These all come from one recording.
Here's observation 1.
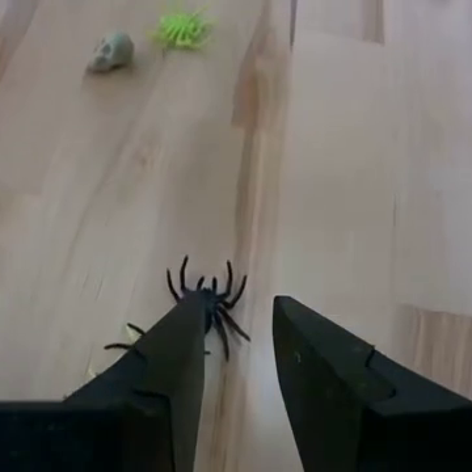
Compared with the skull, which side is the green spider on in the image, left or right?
right
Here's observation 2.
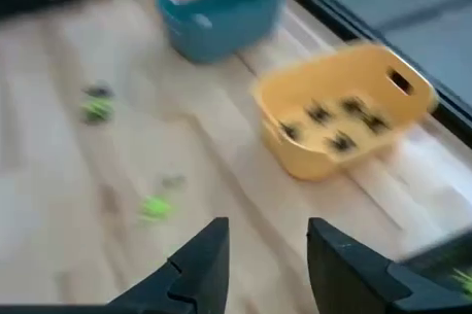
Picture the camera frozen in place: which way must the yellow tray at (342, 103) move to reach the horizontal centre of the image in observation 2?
left
